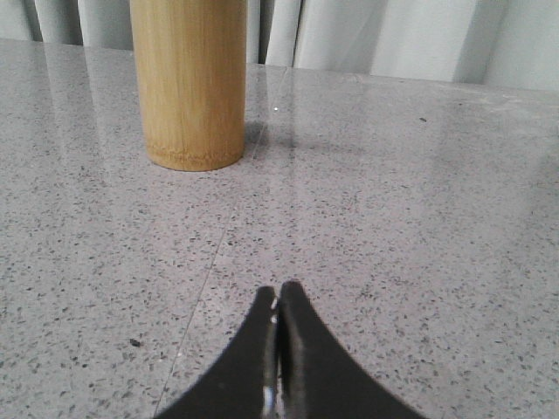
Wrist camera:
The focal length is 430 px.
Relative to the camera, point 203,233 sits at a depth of 25.7 cm.
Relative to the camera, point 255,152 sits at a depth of 36.6 cm.
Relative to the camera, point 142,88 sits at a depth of 30.8 cm.
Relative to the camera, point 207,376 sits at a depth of 7.3 cm.
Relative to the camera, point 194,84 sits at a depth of 29.2 cm.
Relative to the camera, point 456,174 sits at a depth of 35.3 cm.
